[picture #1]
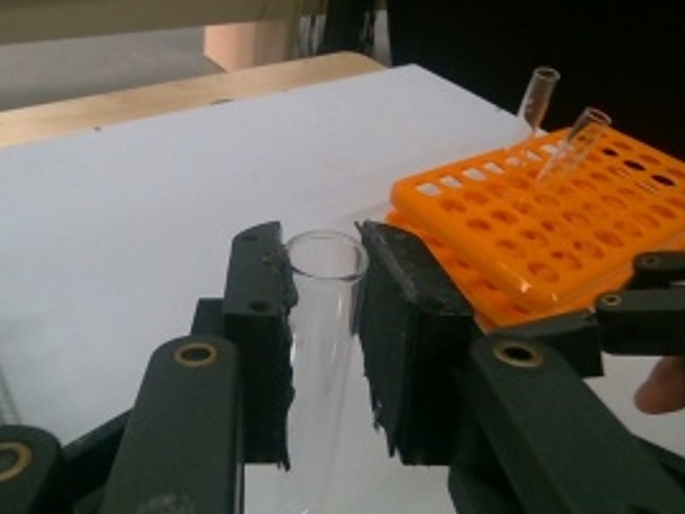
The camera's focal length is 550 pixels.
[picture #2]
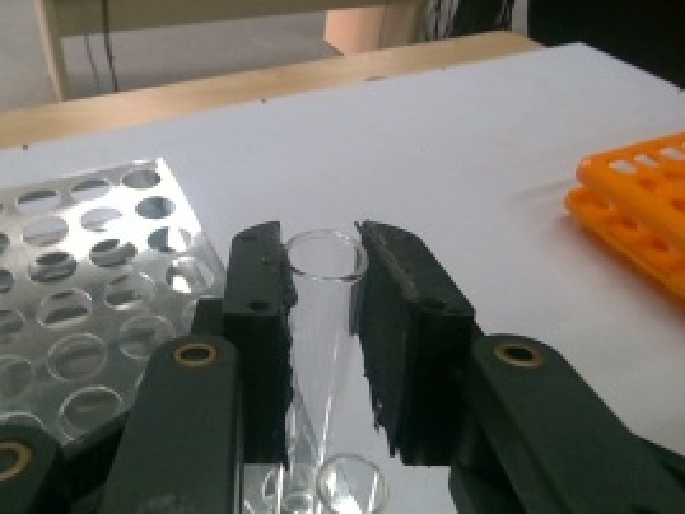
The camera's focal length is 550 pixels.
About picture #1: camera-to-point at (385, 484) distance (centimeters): 25
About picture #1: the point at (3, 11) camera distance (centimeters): 125
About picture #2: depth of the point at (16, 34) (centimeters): 217
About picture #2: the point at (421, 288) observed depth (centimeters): 9
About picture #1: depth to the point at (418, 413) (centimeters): 9
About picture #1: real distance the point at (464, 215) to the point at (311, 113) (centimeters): 24
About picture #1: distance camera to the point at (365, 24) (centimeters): 153
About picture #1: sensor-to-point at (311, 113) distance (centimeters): 53
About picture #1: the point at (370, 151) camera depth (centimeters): 49
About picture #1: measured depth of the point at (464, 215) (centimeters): 35
